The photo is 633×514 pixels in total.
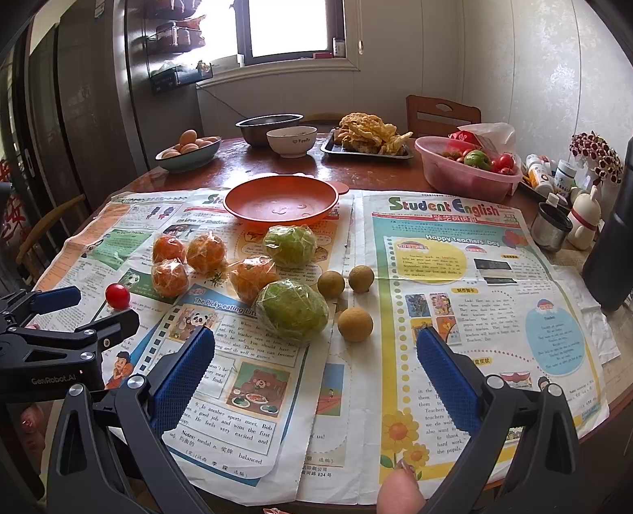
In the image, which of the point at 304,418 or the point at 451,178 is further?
the point at 451,178

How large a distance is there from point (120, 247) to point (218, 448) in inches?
13.02

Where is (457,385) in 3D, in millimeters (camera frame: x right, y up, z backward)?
(49, -44, -68)

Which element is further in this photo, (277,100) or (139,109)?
(277,100)

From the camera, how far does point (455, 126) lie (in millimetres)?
994

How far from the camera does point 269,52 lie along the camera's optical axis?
41.39 inches

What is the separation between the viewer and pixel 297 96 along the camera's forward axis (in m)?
1.16

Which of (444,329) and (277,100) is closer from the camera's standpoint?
(444,329)

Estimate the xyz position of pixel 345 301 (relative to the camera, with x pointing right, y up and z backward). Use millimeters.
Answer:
(26, -39, -215)

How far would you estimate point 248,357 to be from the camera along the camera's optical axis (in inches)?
6.80

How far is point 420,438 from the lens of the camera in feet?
0.40

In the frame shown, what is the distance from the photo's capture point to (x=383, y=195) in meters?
0.35

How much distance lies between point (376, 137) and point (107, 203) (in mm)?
653

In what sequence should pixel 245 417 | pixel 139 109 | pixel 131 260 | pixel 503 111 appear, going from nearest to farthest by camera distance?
pixel 245 417 < pixel 131 260 < pixel 139 109 < pixel 503 111

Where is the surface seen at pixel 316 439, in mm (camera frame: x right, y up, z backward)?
(0, -115, -126)

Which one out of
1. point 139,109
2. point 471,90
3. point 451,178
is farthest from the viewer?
point 471,90

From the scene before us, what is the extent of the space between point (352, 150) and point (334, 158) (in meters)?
0.07

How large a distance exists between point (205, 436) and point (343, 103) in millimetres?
1443

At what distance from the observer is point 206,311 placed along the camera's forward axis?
0.684ft

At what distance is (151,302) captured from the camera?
0.22 meters

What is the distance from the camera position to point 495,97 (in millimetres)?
758

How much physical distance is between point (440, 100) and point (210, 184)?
117.1cm

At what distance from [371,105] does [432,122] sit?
363 millimetres
